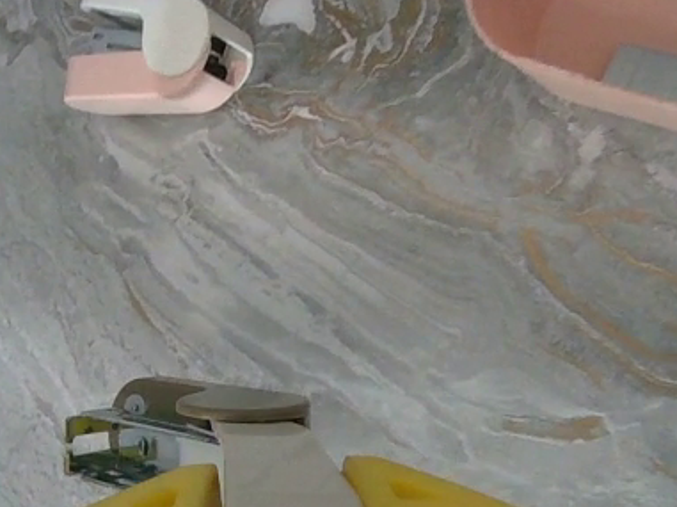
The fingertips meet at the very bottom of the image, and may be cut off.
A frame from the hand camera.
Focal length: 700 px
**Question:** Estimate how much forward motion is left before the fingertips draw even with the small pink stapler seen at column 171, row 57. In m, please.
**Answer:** 0.147 m

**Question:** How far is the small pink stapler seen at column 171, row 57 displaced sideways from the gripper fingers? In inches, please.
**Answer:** Left: 1.3 in

